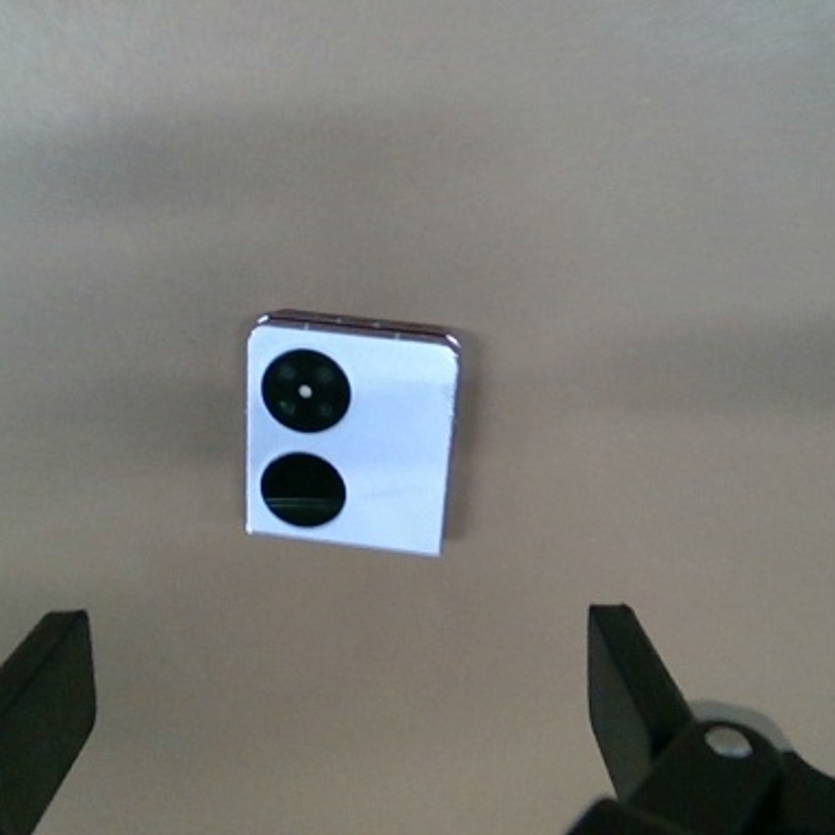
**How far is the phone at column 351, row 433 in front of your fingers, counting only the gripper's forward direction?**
0.131 meters

